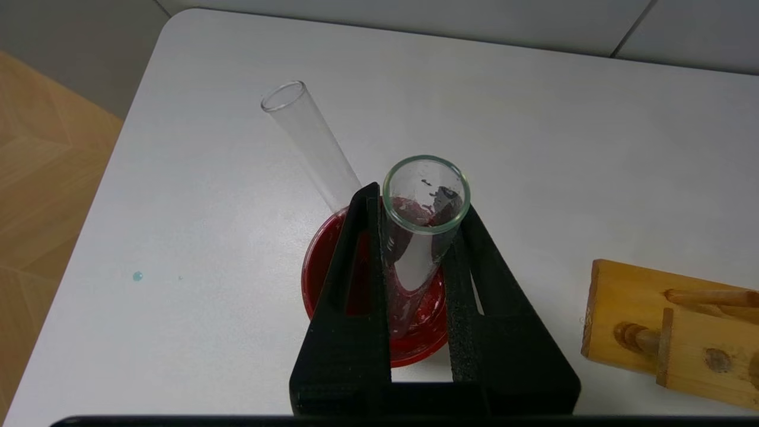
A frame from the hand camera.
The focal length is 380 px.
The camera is 28 cm above the table.
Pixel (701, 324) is 9 cm above the table.
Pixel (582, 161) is 0 cm above the table.
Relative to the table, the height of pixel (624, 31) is 3 cm.
